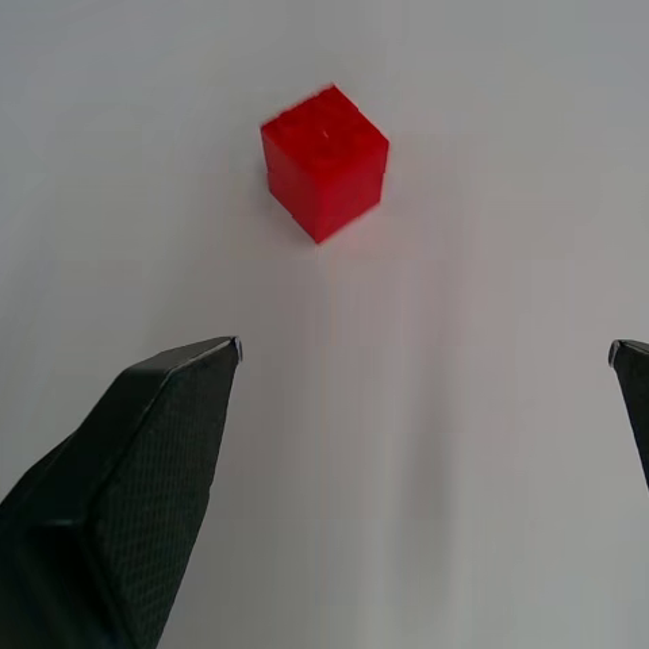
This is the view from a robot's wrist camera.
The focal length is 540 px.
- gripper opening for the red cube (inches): 2.0
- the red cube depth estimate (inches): 7.5
